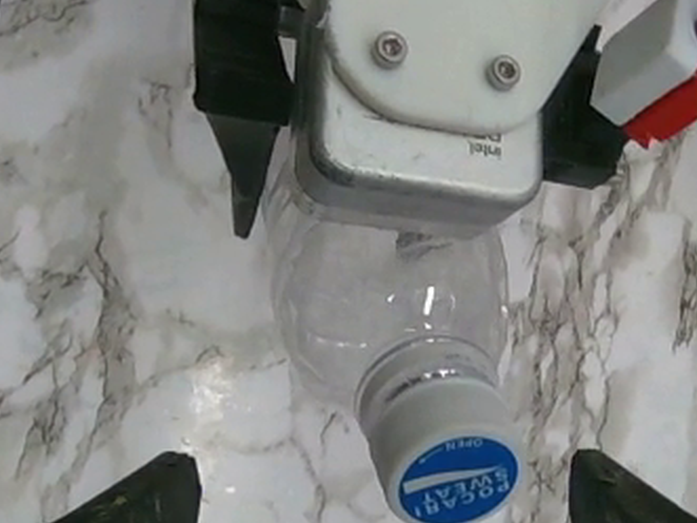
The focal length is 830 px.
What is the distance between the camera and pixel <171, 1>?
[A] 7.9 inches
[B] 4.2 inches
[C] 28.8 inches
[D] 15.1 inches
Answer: [D] 15.1 inches
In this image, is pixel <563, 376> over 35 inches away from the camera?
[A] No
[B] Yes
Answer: [A] No
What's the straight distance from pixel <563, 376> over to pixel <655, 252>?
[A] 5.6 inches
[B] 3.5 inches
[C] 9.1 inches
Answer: [B] 3.5 inches
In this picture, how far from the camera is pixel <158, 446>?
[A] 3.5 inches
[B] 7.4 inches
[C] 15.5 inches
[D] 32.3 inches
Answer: [C] 15.5 inches
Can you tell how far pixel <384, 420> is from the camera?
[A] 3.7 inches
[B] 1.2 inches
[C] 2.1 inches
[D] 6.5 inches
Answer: [D] 6.5 inches
